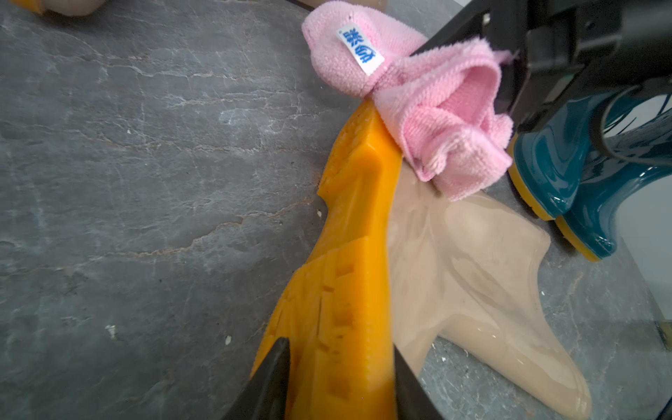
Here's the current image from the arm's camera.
Which horizontal and vertical shift centers the end effector on the cloth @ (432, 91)? (Unit: mm)
49 mm to the right, 86 mm up
Given the gripper's current pointing direction, how far ahead of the fingertips is the cloth? (Unit: mm)
67 mm
